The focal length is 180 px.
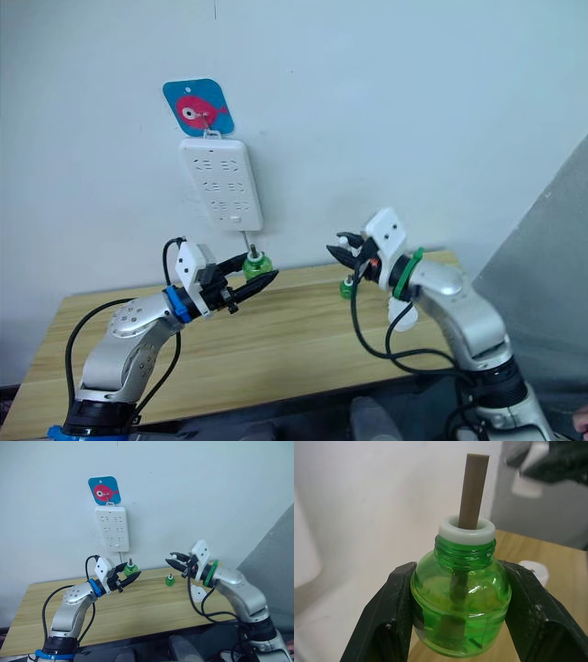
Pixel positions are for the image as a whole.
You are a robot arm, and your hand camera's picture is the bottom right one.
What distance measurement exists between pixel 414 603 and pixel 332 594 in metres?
0.168

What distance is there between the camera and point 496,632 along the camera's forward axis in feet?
0.249

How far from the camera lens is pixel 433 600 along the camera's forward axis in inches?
2.69

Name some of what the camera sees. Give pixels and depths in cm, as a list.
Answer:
- green bottle [461, 597]: 6.8 cm

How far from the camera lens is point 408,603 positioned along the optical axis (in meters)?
0.073

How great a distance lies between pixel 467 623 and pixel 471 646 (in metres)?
0.014

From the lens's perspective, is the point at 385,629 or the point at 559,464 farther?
the point at 559,464

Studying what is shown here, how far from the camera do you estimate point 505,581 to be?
0.246ft

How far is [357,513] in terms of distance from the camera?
20.4 cm

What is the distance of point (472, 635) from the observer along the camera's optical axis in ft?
0.233

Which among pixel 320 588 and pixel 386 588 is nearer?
pixel 386 588

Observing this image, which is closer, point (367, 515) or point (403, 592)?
point (403, 592)

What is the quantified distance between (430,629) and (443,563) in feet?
0.089

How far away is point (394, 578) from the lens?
2.91 inches

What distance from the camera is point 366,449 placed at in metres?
0.195

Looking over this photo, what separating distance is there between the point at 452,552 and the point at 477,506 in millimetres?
19

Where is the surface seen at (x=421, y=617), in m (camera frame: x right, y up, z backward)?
(-0.007, -0.027, -0.072)

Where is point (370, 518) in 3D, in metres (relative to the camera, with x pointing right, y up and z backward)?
(-0.086, 0.039, -0.220)
